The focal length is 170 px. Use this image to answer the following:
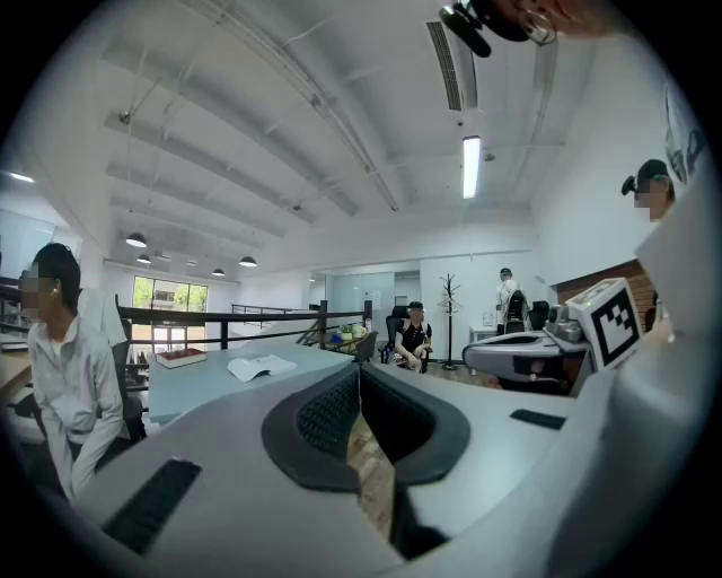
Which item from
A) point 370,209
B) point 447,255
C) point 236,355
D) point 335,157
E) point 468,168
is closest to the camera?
point 236,355

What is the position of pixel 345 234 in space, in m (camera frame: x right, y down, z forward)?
(-0.422, -1.496, 4.883)

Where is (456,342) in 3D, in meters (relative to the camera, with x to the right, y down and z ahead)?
(1.988, 1.192, 3.160)

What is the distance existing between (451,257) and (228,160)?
5224 mm

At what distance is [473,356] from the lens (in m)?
0.16

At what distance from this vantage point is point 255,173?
10.057 feet

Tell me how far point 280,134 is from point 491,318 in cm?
508.6

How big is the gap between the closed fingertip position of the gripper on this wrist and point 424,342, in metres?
2.08

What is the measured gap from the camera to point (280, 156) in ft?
8.03

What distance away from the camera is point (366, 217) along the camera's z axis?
457.0 cm

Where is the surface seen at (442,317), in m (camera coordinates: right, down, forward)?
(1.746, 0.692, 3.368)

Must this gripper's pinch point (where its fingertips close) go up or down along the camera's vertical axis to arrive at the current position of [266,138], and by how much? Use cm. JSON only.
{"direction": "up", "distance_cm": 251.0}

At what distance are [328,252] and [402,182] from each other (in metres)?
2.85

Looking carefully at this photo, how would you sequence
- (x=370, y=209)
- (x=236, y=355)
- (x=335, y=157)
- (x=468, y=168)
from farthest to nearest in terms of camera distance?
(x=370, y=209) → (x=335, y=157) → (x=468, y=168) → (x=236, y=355)

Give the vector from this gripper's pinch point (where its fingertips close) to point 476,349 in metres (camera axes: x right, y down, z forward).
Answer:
(0.117, 0.016, 0.047)

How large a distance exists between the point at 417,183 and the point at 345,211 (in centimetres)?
198.9

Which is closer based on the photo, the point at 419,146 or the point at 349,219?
the point at 419,146

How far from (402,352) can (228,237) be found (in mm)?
6714

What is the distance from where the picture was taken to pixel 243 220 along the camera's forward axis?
4558mm

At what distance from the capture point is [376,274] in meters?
6.11

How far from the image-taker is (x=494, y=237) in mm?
3016

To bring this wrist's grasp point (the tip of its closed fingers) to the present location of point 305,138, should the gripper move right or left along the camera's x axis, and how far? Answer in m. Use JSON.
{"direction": "left", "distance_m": 0.934}

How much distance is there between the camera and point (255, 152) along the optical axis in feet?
8.20

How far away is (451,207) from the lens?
139.31 inches

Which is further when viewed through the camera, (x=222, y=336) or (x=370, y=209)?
(x=370, y=209)

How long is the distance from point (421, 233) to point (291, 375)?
3.92m

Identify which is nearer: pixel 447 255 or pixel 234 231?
pixel 447 255
